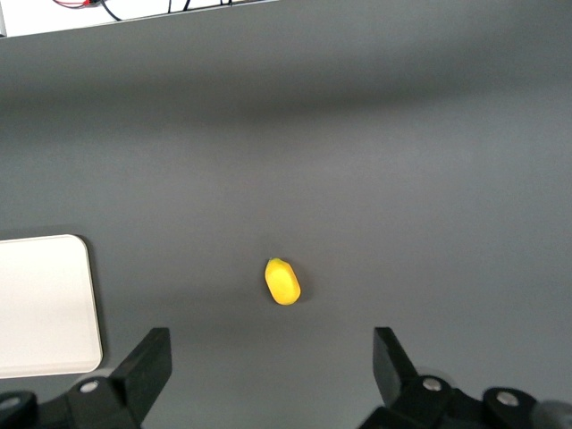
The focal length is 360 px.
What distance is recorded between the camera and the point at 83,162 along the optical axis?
60.0 centimetres

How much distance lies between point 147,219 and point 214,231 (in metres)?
0.12

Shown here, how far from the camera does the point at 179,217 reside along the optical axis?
59.4 cm

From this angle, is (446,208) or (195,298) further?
(195,298)

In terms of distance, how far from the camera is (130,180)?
596 mm

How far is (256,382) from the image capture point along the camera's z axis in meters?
0.61

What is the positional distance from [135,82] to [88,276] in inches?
13.34

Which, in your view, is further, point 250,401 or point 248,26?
point 250,401

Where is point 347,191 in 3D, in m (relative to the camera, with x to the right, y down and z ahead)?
(0.090, -0.033, 0.573)

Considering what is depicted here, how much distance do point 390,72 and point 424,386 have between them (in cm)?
53.7

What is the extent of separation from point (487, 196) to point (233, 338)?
475mm

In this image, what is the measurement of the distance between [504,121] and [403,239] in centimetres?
23.8

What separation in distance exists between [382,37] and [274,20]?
17.1 cm

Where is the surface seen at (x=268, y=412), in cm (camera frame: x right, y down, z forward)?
(-4.0, 34.8, 61.9)

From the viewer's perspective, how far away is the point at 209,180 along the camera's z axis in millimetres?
585

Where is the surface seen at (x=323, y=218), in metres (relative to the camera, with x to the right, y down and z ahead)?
(0.053, 0.011, 0.579)

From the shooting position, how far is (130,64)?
22.89 inches

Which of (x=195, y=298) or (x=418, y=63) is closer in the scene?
(x=418, y=63)

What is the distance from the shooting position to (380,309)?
0.59 m

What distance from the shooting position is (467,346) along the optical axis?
58.5 centimetres

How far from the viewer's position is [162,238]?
0.60 m
